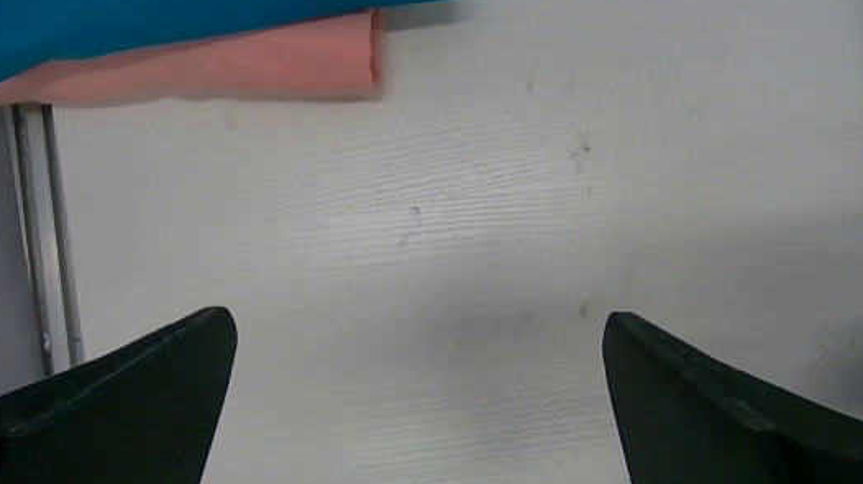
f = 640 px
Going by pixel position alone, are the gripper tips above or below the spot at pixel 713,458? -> Above.
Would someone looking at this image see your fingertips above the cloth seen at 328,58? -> No.
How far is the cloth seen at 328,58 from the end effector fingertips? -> 20.2 centimetres.
